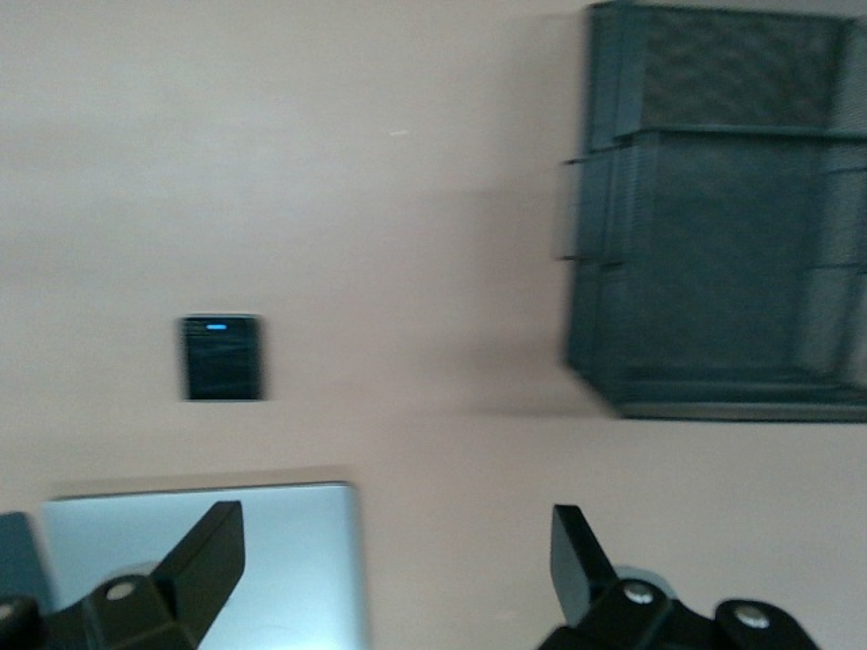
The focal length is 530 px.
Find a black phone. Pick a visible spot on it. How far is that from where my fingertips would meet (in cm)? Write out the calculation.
Where the fingertips would meet: pixel (402, 517), depth ≈ 16.4 cm
Black phone: pixel (221, 344), depth ≈ 49.9 cm
Forward = object depth - fingertip depth = 49.9 - 16.4 = 33.5 cm
Right of the fingertips ≈ -19.5 cm
Down from the fingertips ≈ -4.3 cm
Total distance = √(forward² + right² + down²) = √(33.5² + (-19.5)² + (-4.3)²) = 39.0 cm
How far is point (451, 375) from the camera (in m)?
0.513
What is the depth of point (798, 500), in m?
0.552
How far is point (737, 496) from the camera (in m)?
0.548
